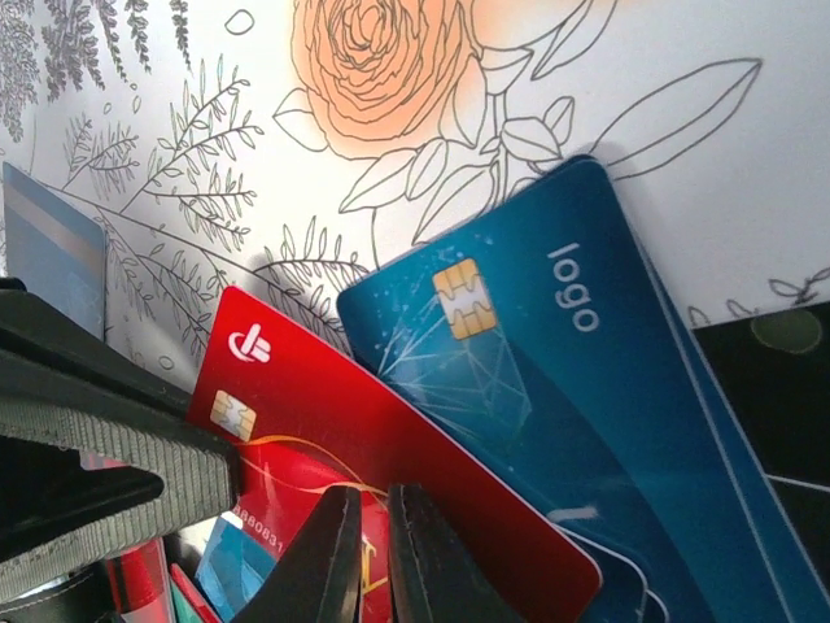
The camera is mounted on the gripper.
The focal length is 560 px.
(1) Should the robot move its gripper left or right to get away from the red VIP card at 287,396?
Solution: right
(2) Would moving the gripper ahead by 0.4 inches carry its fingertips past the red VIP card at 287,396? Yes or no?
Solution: no
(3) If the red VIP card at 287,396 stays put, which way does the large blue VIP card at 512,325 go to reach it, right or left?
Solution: left
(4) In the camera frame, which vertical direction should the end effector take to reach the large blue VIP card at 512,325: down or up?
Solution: up
